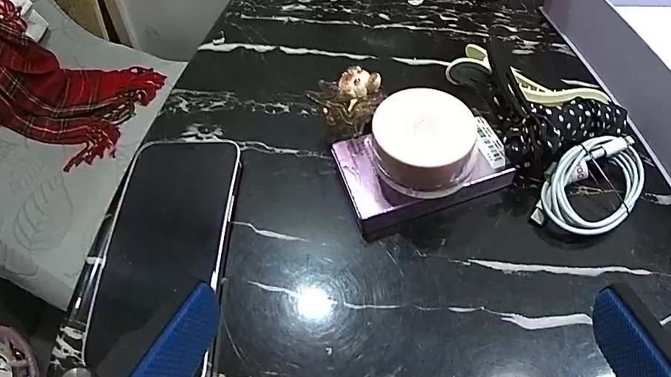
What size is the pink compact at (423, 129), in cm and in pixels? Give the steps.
True size ~ 5.4 cm
Opposite edges: (423, 87), (423, 196)
Size in the image = 196 - 87 = 109 px
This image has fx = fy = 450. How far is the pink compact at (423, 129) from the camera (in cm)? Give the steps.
Depth = focal length * true size / size in the image = 450 * 5.4 / 109 = 22.3 cm
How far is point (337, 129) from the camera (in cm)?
25.4
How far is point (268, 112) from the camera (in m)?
0.282
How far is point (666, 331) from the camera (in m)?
0.081
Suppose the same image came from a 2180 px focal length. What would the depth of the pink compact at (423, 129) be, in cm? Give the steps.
Depth = focal length * true size / size in the image = 2180 * 5.4 / 109 = 108.0 cm
